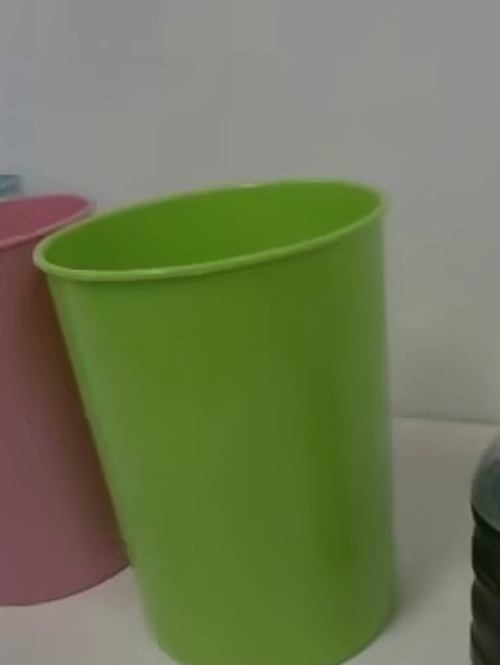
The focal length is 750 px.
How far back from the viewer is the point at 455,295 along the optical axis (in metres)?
0.557

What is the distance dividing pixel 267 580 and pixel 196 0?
41.3 centimetres

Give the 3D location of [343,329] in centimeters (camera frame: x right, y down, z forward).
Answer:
(3.8, 0.0, 30.9)

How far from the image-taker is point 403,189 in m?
0.544

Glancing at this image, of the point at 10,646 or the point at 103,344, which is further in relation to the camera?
the point at 10,646

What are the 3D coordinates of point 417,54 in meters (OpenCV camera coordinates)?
(0.108, -0.179, 0.509)

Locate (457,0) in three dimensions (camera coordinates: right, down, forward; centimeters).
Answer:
(12.8, -20.3, 48.8)

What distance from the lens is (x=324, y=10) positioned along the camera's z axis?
523 millimetres

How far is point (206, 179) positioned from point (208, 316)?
1.123 feet

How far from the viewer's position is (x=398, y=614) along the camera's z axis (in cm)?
39.5

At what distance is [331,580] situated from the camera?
0.347m

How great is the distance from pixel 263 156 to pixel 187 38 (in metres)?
0.099

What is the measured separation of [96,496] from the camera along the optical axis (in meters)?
0.442

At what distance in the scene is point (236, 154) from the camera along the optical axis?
0.587 m

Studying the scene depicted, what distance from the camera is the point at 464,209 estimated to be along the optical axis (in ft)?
1.745

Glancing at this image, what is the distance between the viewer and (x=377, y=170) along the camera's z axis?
54.6 centimetres

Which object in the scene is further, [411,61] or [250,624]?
[411,61]

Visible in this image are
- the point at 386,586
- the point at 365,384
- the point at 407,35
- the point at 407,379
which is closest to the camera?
the point at 365,384

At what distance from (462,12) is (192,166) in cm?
22.3

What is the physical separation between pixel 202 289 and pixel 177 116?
353 mm

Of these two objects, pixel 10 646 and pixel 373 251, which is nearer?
pixel 373 251

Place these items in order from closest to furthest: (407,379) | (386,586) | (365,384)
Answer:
(365,384)
(386,586)
(407,379)

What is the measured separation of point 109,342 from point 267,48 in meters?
0.325
